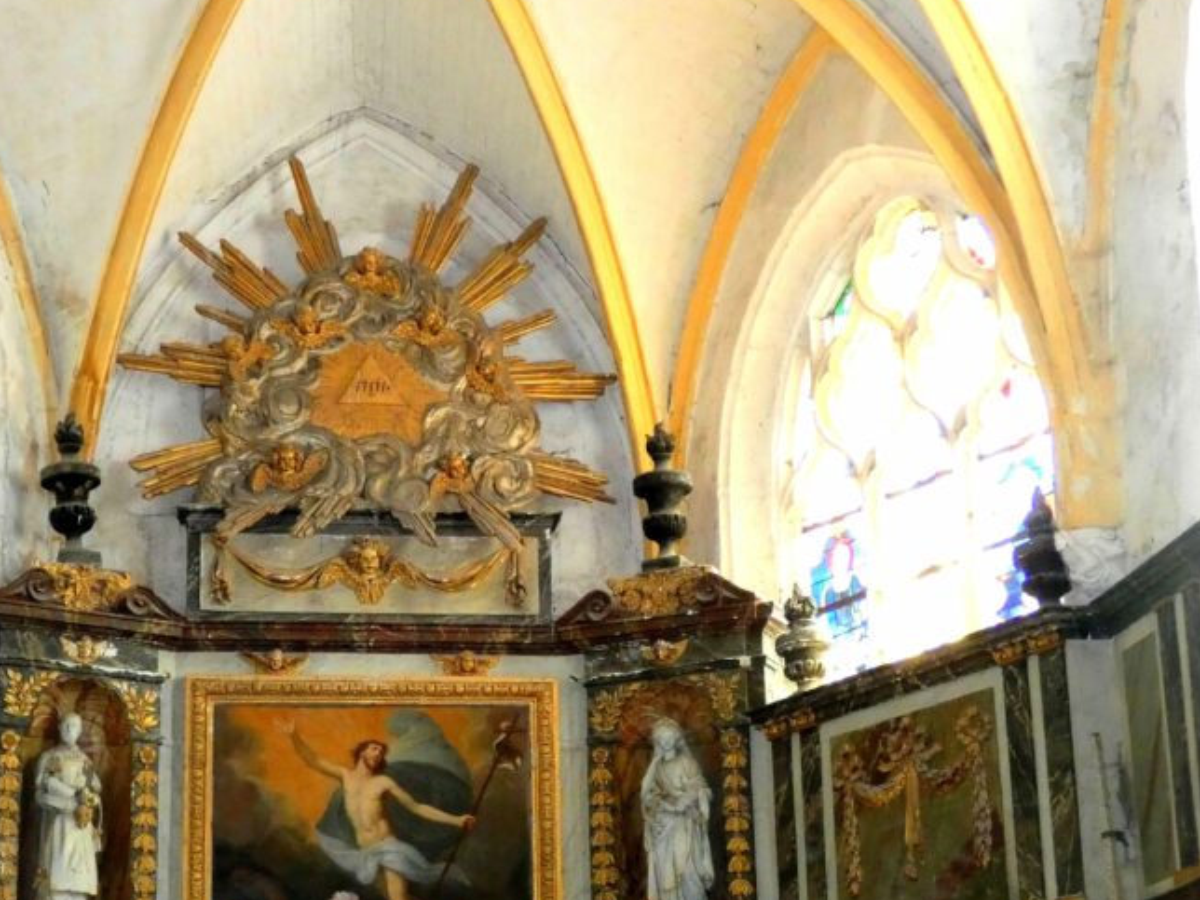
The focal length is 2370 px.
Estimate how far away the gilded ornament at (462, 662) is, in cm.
1395.5
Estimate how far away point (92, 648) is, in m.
13.700
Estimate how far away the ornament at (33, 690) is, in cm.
1354.2
